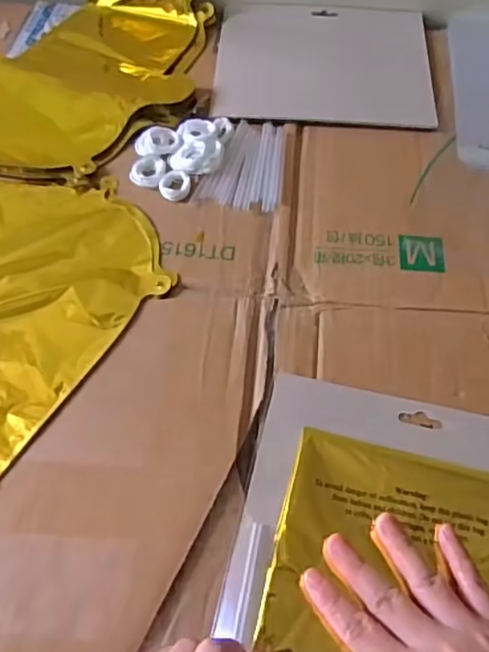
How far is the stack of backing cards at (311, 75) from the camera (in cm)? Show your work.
Endpoints: (214, 65), (432, 77)
Physical size: about 20.2 cm
Size in pixels = sqrt((432 - 214)^2 + (77 - 65)^2) = 218 px
Focal length: about 630 px
Depth = focal length * physical size / size in pixels = 630 * 20.2 / 218 = 58.4 cm
